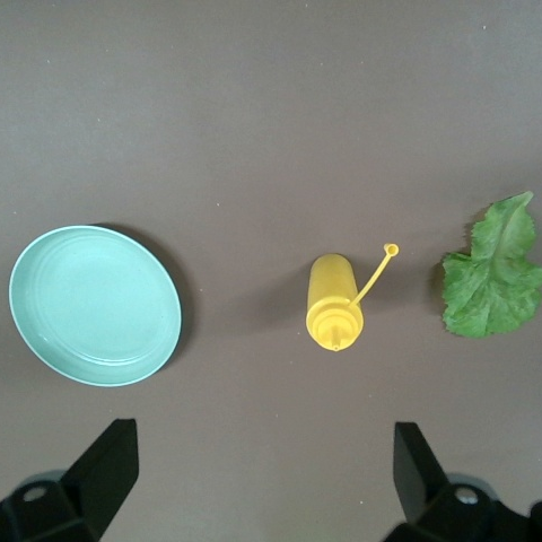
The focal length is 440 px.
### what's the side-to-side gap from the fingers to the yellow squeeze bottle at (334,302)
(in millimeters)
43 mm to the right.

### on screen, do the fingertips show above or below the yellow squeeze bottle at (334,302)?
Below.

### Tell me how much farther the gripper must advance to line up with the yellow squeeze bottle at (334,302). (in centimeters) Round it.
Around 20 cm.

